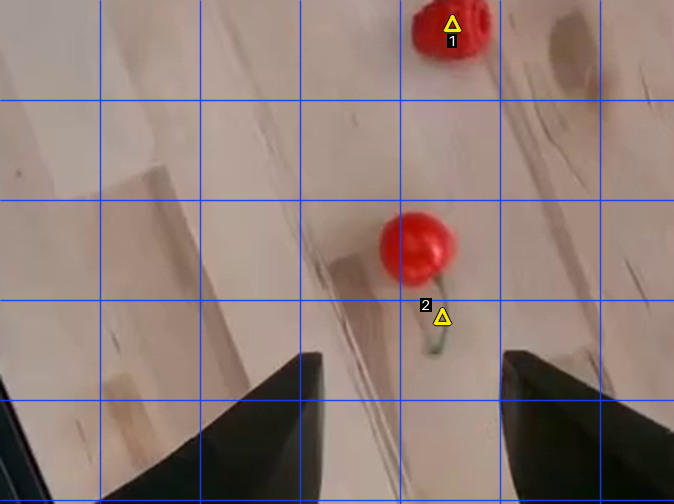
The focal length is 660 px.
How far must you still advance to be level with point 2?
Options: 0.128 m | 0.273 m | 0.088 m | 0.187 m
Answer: 0.128 m
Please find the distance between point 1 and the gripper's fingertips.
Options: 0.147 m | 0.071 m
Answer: 0.147 m
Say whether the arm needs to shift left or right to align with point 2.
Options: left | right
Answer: right
